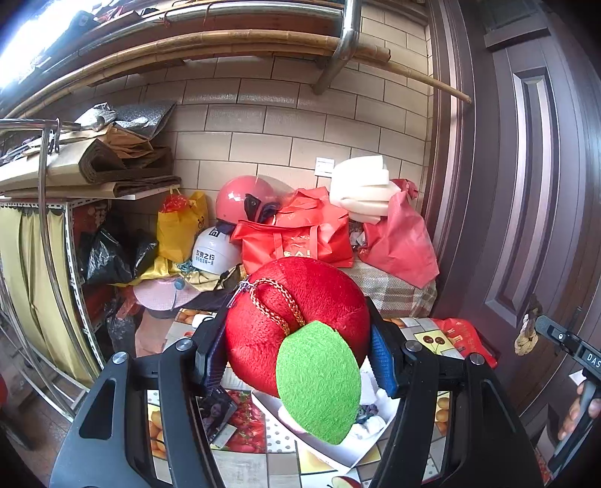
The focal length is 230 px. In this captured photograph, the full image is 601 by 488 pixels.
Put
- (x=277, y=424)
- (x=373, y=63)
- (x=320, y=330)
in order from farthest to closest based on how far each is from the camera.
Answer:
(x=373, y=63), (x=277, y=424), (x=320, y=330)

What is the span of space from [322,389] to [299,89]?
1102 millimetres

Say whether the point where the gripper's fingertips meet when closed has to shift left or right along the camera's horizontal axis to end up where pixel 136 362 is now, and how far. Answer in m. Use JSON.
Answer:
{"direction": "left", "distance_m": 0.059}

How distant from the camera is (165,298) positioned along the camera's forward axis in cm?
74.1

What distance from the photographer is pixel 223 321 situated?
0.289 ft

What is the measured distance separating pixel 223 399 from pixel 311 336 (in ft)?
1.313

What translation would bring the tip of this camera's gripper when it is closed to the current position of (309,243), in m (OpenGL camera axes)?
(0.040, 0.040, -0.596)

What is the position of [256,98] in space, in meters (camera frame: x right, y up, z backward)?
(-0.180, 0.653, -0.870)

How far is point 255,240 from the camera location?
0.736 meters

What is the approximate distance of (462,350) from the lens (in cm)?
67.7

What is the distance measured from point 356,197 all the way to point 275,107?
548 mm

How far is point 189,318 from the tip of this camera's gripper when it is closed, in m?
0.592

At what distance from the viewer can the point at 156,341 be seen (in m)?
0.722

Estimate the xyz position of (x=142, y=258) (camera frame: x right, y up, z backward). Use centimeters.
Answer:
(-59.1, -4.8, -74.5)

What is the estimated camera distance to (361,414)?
14.09 inches

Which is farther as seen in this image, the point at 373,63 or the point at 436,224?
the point at 436,224

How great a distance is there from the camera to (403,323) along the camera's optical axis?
70.2 cm

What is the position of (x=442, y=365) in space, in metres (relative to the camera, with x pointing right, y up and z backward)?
(0.053, -0.043, -0.063)

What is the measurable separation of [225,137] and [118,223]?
1.978 feet

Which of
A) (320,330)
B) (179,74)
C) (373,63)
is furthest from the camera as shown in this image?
(179,74)

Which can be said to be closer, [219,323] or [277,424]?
[219,323]

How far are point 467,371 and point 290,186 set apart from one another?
3.307 feet

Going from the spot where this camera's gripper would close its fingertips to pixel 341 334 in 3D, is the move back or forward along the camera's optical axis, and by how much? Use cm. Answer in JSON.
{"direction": "back", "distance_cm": 5.2}

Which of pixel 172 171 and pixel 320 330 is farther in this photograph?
pixel 172 171

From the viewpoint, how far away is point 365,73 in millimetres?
856

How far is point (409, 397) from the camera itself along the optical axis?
0.163 feet

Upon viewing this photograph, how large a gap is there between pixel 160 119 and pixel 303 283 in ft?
3.409
